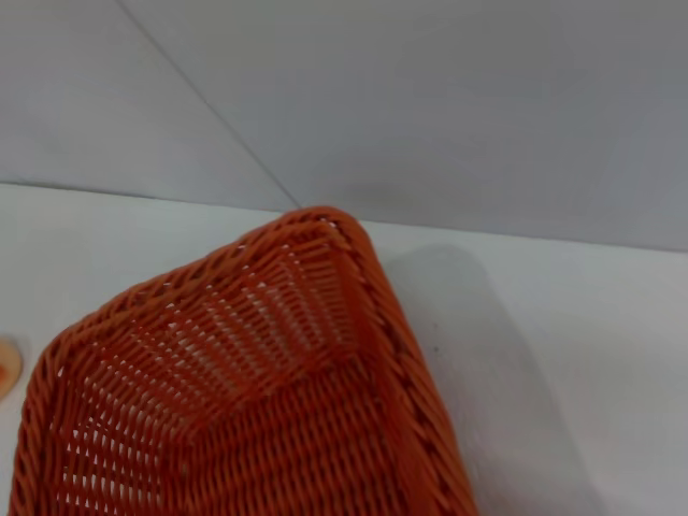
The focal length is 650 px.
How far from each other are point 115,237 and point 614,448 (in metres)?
0.42

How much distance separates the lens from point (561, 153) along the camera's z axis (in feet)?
1.03

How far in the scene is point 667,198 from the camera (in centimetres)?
32.5

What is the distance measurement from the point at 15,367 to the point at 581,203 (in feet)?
1.43

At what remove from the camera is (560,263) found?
0.40 meters

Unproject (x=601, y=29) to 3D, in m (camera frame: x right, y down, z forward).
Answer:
(0.091, -0.083, 0.238)

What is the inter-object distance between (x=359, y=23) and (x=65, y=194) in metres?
0.46

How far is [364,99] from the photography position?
12.81 inches

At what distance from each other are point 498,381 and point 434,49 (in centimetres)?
19.6

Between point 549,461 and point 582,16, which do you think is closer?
point 582,16

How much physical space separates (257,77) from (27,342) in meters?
0.33

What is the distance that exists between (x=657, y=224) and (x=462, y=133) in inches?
4.63

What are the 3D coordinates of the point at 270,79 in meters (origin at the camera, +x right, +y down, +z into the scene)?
(-0.042, -0.093, 0.336)

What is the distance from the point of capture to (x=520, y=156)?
0.33 meters

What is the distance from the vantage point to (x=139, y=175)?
52.6 centimetres

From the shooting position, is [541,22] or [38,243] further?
[38,243]

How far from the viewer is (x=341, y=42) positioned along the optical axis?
11.39 inches

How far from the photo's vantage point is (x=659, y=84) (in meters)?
0.26

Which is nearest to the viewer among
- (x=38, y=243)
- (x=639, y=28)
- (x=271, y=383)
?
(x=639, y=28)

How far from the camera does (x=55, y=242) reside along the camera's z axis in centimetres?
59.9

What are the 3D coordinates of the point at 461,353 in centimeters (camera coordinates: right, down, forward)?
(6.7, 5.7, 39.8)

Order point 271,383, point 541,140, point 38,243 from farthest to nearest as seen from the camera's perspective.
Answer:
point 38,243, point 271,383, point 541,140

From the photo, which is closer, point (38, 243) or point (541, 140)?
point (541, 140)
